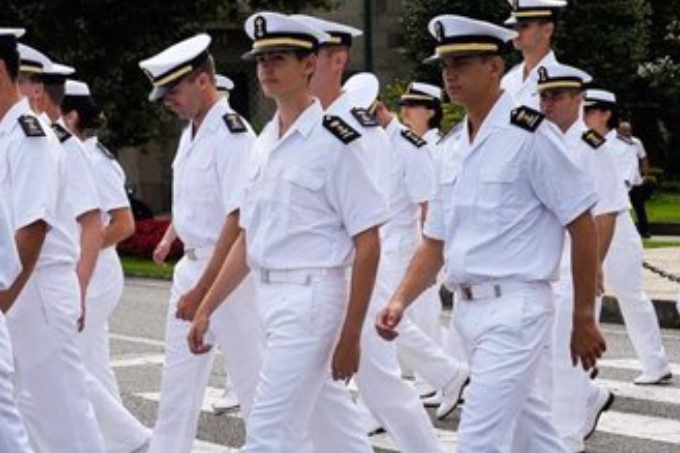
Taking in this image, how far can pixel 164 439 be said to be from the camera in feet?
25.8

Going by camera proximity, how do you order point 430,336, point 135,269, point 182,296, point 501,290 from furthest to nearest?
point 135,269
point 430,336
point 182,296
point 501,290

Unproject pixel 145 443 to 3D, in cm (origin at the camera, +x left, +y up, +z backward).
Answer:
(97, -109, -922)

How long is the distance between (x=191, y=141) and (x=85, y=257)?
733 millimetres

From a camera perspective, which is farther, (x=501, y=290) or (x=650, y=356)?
(x=650, y=356)

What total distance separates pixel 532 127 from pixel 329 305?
37.1 inches

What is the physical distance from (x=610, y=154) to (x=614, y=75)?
35036mm

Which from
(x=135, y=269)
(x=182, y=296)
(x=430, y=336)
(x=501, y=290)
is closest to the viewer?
(x=501, y=290)

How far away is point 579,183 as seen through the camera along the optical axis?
6.30 metres

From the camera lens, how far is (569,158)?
20.6ft

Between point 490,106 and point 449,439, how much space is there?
14.1 feet

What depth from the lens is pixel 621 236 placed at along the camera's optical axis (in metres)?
13.0

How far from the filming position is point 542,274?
6.29 meters

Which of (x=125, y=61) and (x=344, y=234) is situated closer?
(x=344, y=234)

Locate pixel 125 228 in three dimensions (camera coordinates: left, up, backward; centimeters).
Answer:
(106, -1, -908)

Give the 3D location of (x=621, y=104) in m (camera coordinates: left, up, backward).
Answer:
(-7.07, 3.06, -46.69)

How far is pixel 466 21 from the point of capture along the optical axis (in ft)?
21.0

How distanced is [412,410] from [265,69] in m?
1.51

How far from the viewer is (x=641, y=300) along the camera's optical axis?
12727mm

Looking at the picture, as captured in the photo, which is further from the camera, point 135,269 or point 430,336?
point 135,269

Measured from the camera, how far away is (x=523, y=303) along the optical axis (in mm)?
6250

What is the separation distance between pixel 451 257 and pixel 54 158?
1.65 metres

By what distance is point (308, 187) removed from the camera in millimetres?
6574
